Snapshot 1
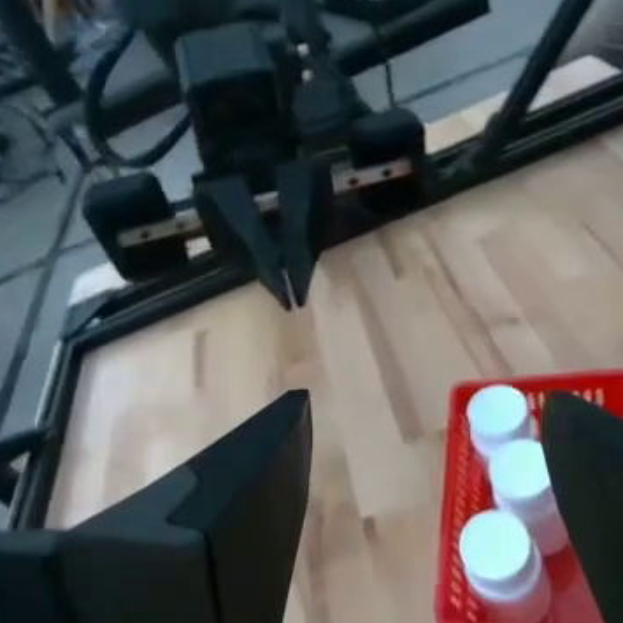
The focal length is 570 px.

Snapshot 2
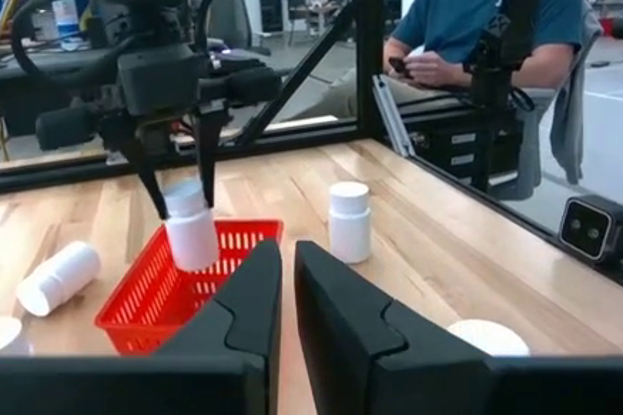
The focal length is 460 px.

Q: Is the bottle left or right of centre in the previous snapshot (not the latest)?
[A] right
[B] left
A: A
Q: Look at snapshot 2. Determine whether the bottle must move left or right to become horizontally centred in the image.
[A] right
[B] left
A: A
